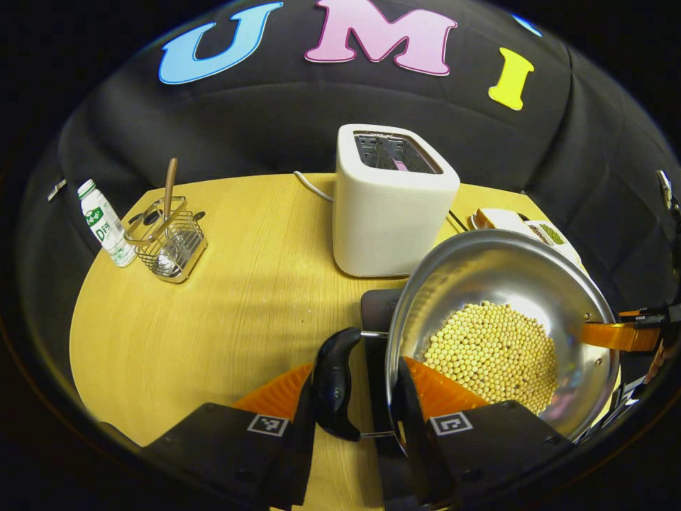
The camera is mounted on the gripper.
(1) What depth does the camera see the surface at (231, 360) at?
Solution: 214 millimeters.
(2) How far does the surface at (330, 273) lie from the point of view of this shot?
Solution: 313 millimeters.
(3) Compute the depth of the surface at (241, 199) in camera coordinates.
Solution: 441 millimeters.
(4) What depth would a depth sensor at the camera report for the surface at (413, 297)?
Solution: 141 millimeters.
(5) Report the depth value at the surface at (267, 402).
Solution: 82 millimeters.
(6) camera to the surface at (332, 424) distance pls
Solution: 85 millimeters.
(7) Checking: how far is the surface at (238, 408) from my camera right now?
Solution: 69 millimeters.
